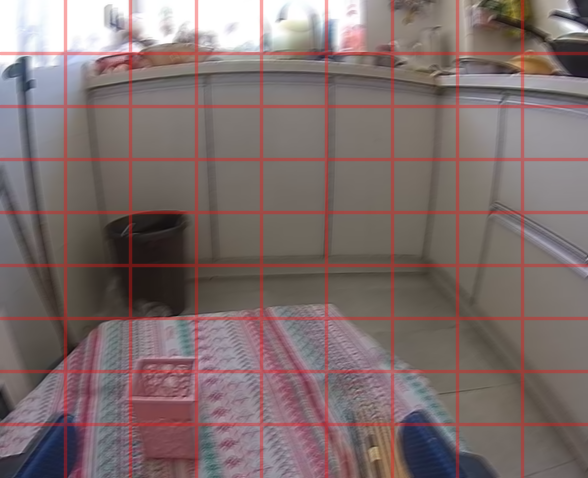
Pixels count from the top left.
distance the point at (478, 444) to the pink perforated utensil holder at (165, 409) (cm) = 70.6
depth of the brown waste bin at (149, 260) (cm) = 107.0
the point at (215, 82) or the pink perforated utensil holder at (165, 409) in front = pink perforated utensil holder at (165, 409)
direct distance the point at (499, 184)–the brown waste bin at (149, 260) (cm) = 101.6
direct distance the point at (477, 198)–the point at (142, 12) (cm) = 168.2
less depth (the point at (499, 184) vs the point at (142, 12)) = point at (499, 184)
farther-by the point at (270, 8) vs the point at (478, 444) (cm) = 96.6
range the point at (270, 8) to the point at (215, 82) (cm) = 79.5
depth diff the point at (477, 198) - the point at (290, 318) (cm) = 43.6
